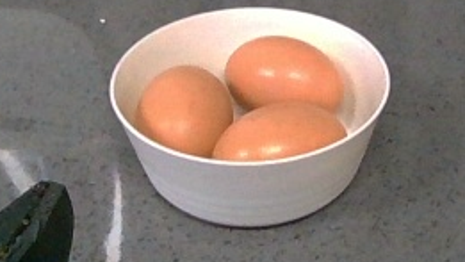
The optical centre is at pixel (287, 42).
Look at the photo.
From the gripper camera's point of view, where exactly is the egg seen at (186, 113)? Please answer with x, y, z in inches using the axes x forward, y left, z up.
(11.6, 1.7, -1.1)
